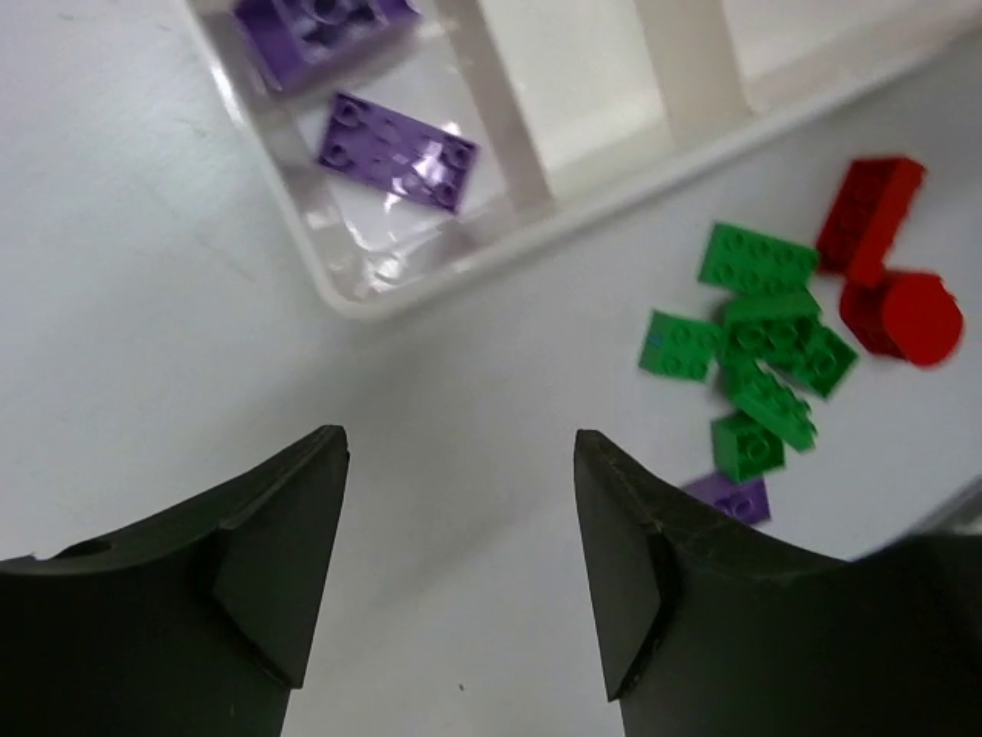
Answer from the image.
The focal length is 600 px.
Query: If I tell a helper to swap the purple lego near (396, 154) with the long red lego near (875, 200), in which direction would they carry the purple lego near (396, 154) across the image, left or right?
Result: right
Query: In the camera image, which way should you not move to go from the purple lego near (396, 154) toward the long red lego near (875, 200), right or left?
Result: left
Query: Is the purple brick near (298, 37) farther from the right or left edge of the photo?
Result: right
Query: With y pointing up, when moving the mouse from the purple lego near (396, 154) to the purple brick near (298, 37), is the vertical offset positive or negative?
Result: positive
